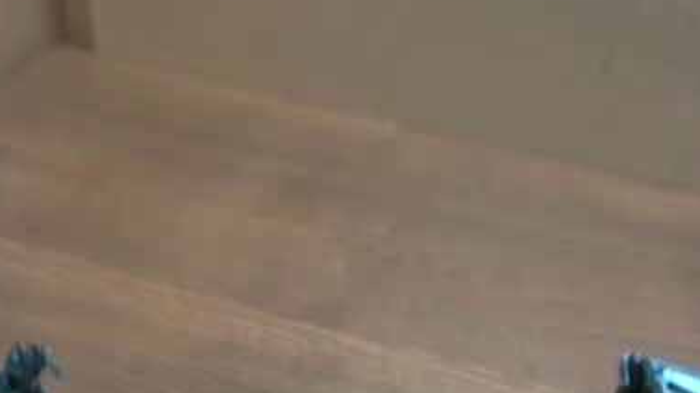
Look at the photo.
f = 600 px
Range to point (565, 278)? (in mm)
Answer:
Around 601 millimetres.
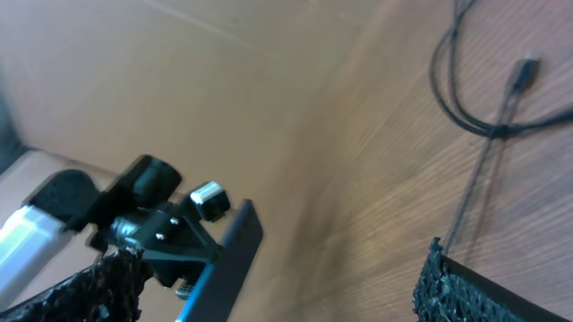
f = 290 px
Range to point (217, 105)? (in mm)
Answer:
Around 750 millimetres.
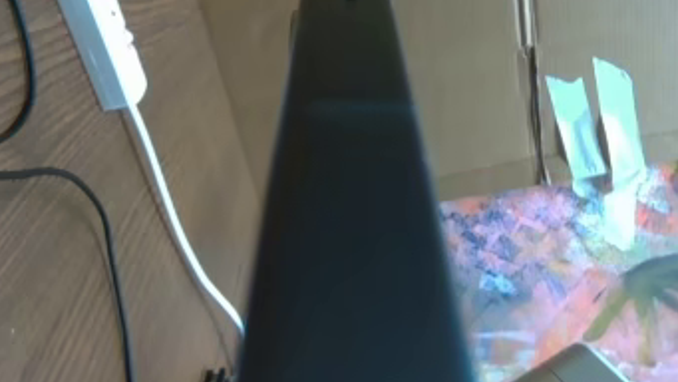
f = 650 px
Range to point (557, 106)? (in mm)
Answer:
Around 952 millimetres.
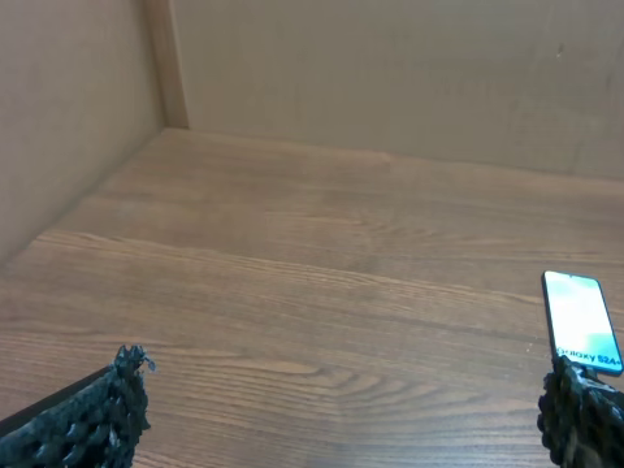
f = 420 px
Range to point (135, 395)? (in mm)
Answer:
Around 96 millimetres.
